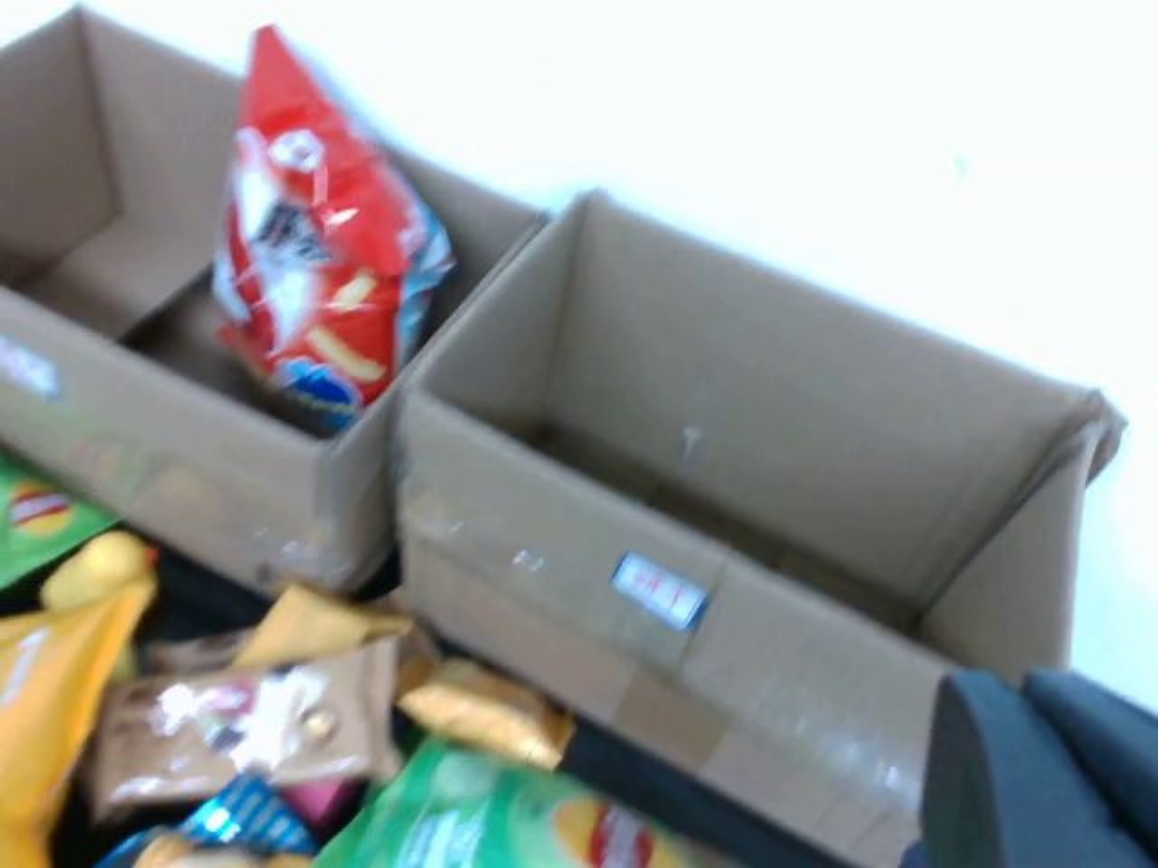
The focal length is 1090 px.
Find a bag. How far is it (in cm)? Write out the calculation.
Location: (319, 254)
Edges: (218, 301), (382, 159)
Size in the image = √((382 - 218)² + (301 - 159)²) = 217 px
Actual size ≈ 12.0 cm
Distance from the camera = focal length · actual size / size in the image = 1090 · 12.0 / 217 = 60.3 cm
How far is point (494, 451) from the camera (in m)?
0.444
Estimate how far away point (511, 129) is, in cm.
58.3
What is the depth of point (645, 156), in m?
0.560
